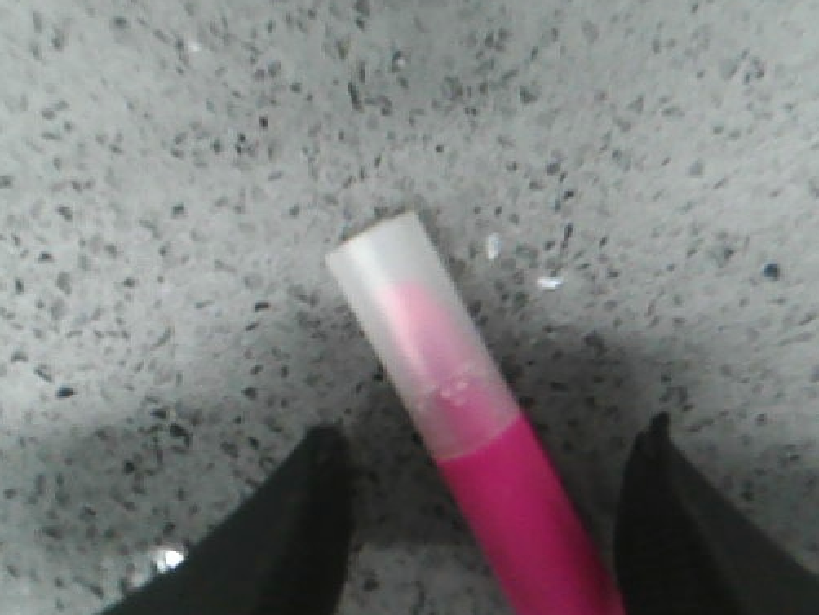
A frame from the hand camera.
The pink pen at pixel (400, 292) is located 3 cm from the end effector's fingertips.
